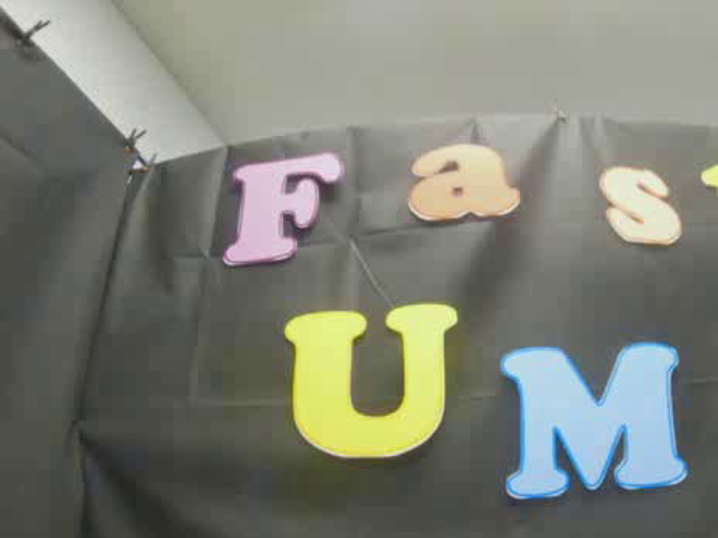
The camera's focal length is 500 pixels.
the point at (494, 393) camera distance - 35in
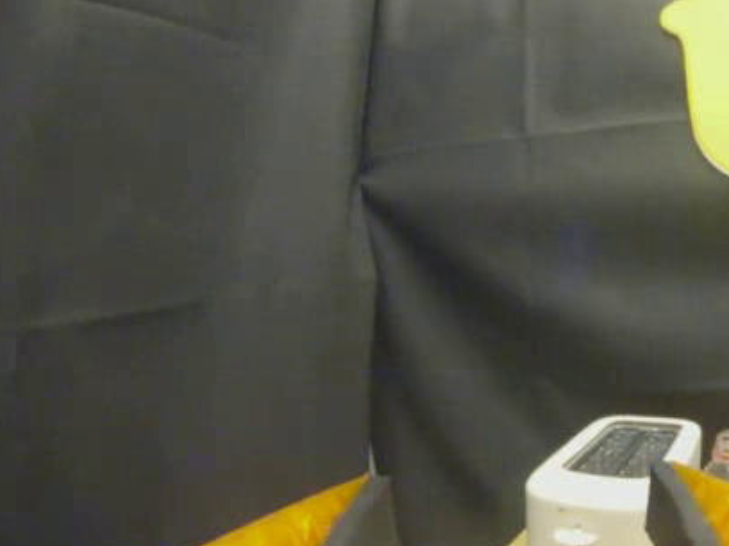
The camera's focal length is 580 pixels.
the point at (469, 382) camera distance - 34in
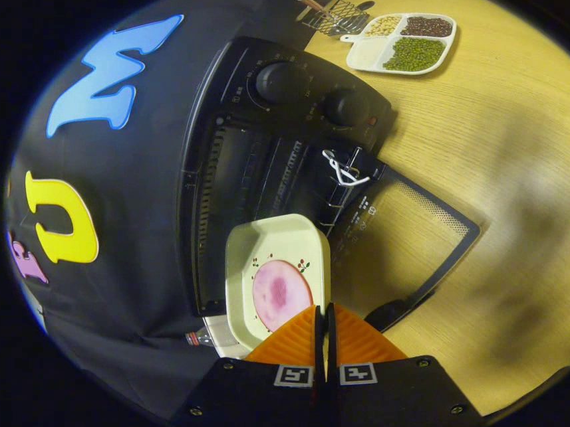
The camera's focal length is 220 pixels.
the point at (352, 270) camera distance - 8in
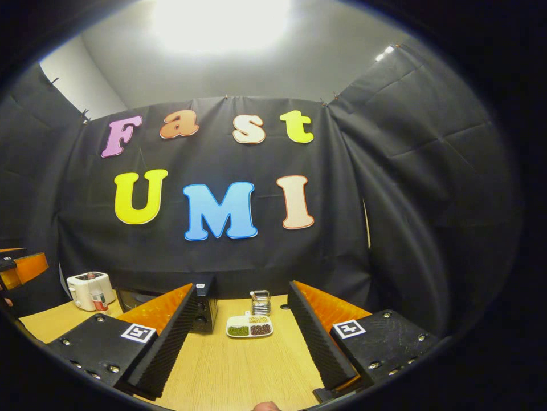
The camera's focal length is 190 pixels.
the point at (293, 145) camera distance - 40in
